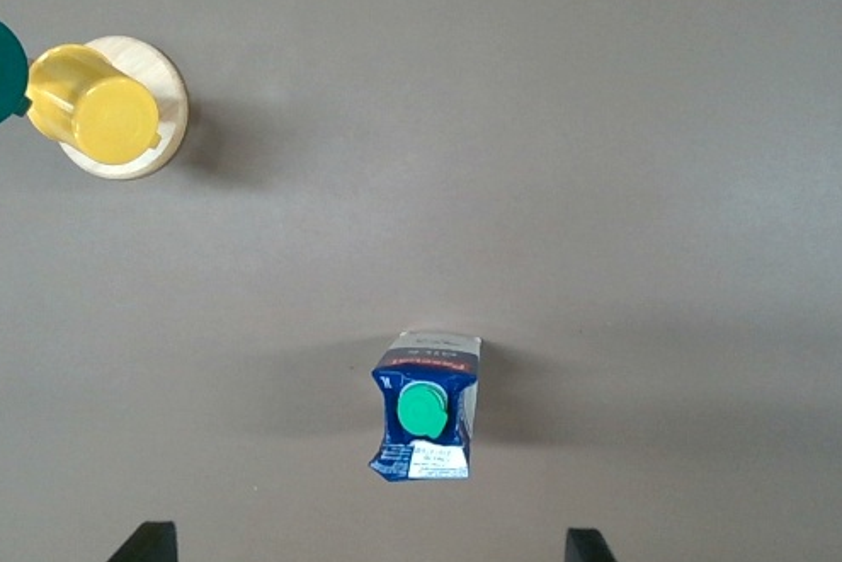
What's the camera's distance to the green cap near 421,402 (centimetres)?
42.4 cm.
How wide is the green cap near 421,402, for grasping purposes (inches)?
1.3 in.
